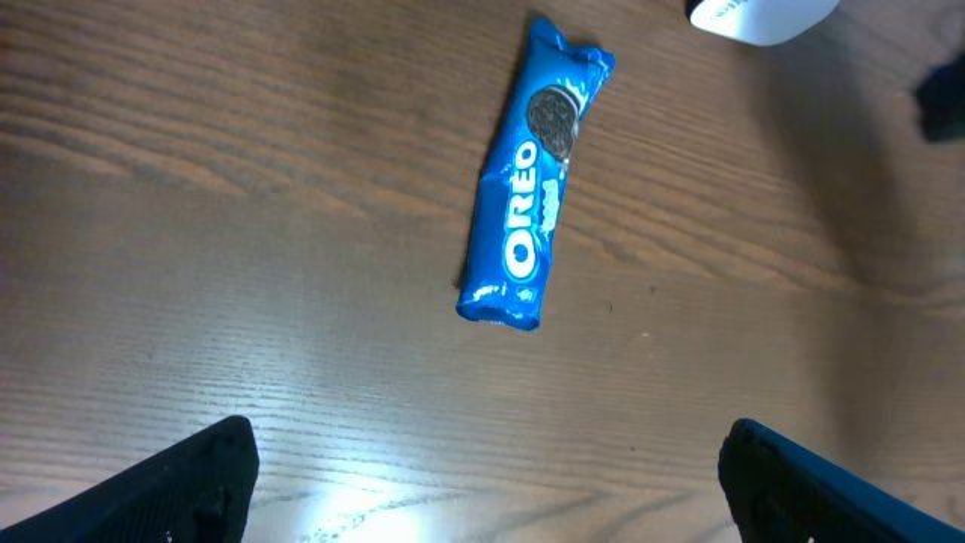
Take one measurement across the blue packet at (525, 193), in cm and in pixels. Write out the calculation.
Real size ≈ 18.7 cm
Edge pixels: (488, 320), (569, 45)
Size in the image = √((569 - 488)² + (320 - 45)²) = 287 px
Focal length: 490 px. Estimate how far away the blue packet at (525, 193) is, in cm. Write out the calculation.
Distance from the camera = focal length · real size / size in the image = 490 · 18.7 / 287 = 31.9 cm
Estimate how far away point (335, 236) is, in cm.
30.8
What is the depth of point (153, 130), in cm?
27.5
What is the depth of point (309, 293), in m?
0.31
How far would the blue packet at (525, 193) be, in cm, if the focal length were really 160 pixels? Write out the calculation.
Distance from the camera = focal length · real size / size in the image = 160 · 18.7 / 287 = 10.4 cm
